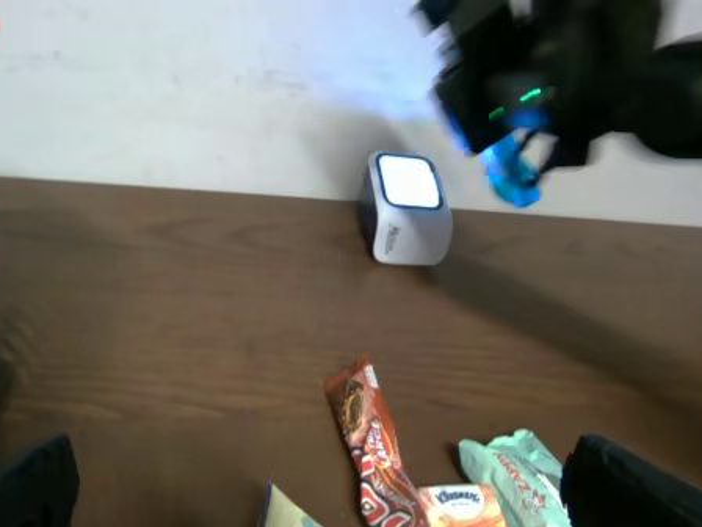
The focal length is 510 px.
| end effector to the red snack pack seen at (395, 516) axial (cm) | 14.3 |
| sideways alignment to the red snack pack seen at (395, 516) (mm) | right by 48 |
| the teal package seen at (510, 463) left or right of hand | right |
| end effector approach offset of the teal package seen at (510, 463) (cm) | 18.3 |
